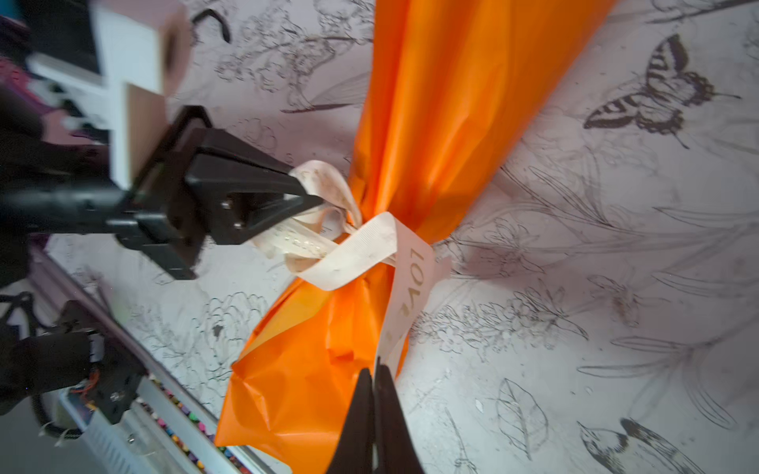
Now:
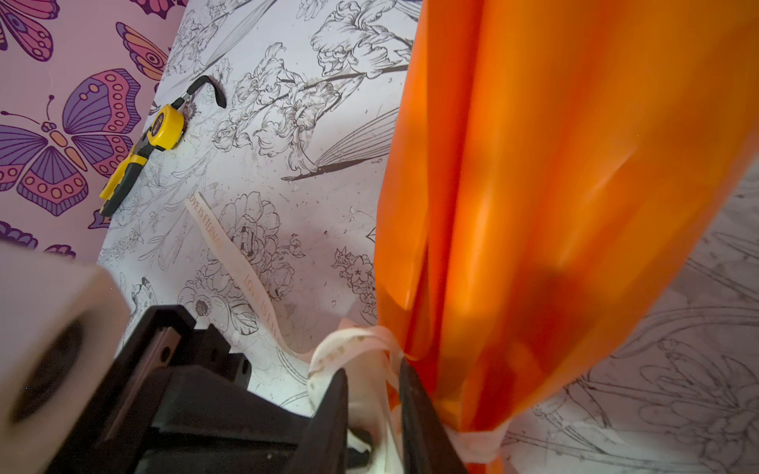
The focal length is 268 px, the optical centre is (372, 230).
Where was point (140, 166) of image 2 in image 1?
hidden
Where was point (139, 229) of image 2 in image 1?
hidden
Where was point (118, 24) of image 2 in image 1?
out of view
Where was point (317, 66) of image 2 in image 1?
[317, 24]
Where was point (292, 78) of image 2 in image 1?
[295, 29]
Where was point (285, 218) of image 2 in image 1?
[281, 140]
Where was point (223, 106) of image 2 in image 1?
[228, 39]
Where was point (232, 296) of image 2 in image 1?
hidden
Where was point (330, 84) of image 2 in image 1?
[327, 41]
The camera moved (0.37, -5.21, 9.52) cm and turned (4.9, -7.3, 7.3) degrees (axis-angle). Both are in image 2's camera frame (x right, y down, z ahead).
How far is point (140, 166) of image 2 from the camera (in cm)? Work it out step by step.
Match in image 1: hidden, so can't triangulate
Estimated depth ≈ 43.0 cm
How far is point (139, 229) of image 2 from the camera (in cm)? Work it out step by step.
Match in image 1: hidden, so can't triangulate
Estimated depth ≈ 39.5 cm
